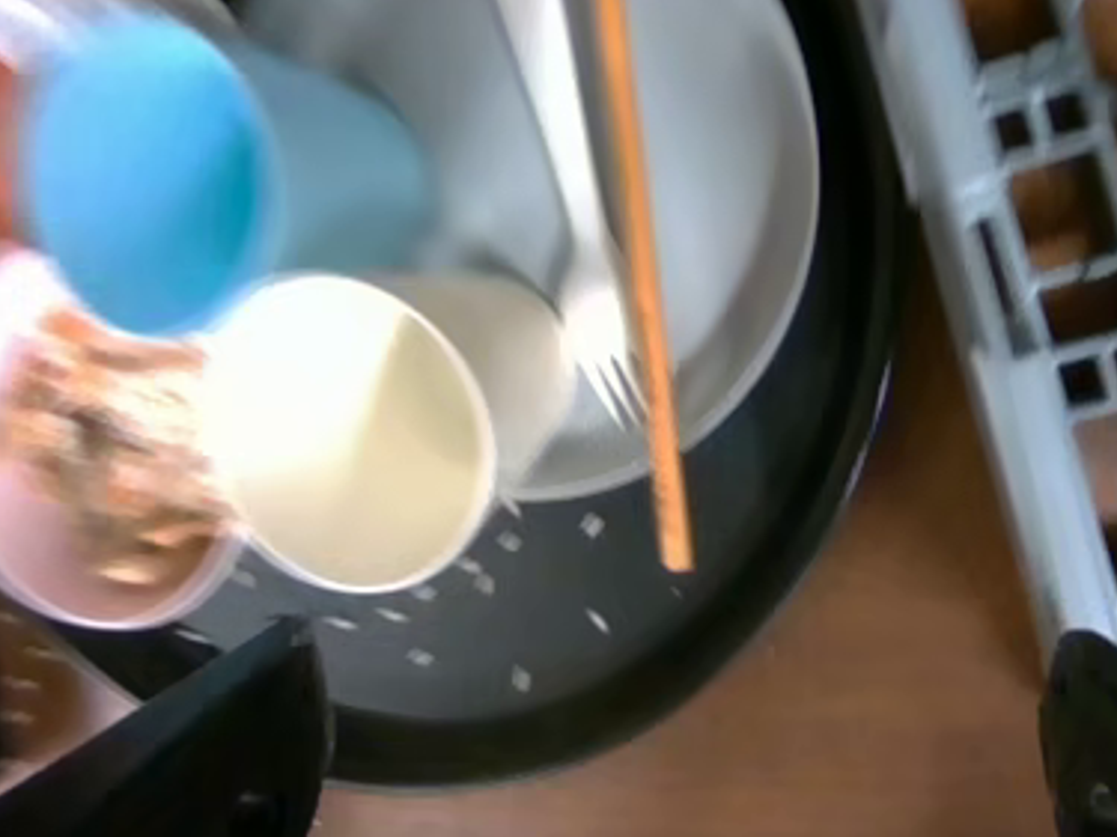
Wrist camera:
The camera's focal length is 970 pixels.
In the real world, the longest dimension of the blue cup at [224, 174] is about 0.09 m.
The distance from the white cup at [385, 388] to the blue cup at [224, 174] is 0.07 m.
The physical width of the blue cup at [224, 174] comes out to 0.06 m.
